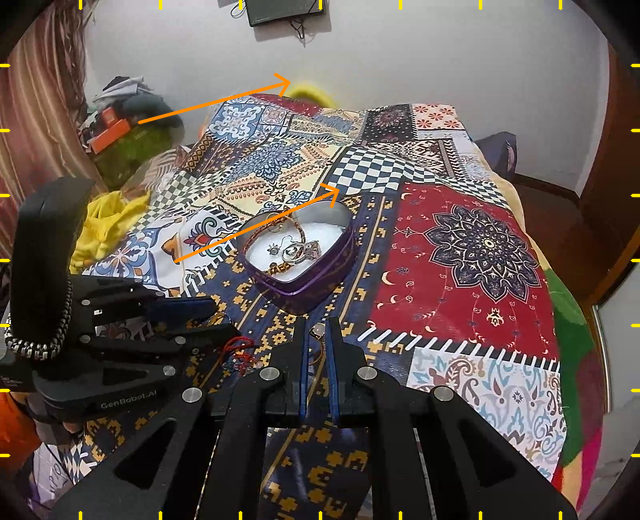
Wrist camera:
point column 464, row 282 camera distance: 6.3 inches
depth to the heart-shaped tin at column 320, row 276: 6.6 inches
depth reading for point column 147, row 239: 9.0 inches
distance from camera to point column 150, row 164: 37.3 inches
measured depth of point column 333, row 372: 3.2 inches
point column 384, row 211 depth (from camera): 9.3 inches
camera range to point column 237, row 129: 21.2 inches
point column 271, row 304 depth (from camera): 7.5 inches
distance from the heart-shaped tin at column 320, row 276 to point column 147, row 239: 7.9 inches
